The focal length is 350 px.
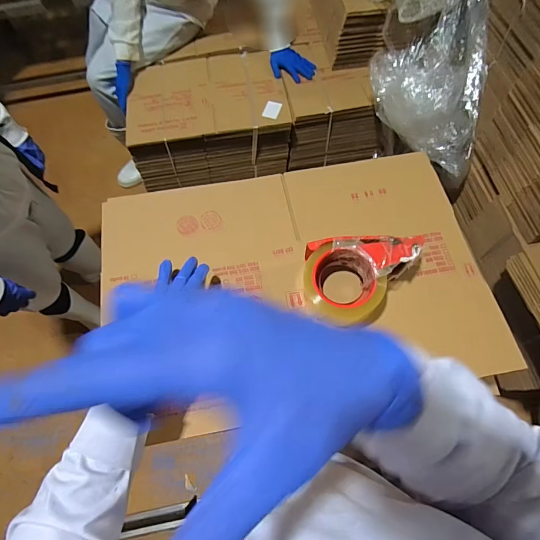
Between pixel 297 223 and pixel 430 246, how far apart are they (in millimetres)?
198

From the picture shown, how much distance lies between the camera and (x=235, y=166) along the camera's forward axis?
4.218 feet

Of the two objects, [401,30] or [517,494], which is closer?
[517,494]

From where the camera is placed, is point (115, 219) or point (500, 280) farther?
point (500, 280)

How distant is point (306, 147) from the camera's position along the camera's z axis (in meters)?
1.245

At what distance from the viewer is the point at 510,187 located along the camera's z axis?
0.978 m

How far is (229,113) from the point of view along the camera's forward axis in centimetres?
115.1

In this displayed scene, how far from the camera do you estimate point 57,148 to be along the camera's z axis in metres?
1.729

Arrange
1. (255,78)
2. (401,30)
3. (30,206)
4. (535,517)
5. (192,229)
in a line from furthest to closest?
(255,78) > (401,30) > (30,206) > (192,229) > (535,517)

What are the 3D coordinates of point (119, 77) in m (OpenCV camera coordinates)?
(-0.515, -0.657, 1.206)

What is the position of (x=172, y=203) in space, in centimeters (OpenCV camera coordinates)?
(-15.4, -10.4, 55.8)

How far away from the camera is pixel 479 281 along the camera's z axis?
1.664 ft

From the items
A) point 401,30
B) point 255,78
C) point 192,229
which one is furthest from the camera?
point 255,78

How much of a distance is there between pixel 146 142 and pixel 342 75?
0.687 metres

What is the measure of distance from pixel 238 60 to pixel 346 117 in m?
0.443

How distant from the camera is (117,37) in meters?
1.158

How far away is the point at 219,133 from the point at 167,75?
33.6 centimetres

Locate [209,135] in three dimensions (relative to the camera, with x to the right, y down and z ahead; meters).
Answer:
(-0.192, -0.430, 1.126)

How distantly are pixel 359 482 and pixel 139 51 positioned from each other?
1400 mm

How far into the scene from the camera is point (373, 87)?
108.2 centimetres

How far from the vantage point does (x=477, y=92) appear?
1024mm

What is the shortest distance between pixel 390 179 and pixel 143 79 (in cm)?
105.5

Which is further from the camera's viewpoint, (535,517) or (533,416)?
(533,416)
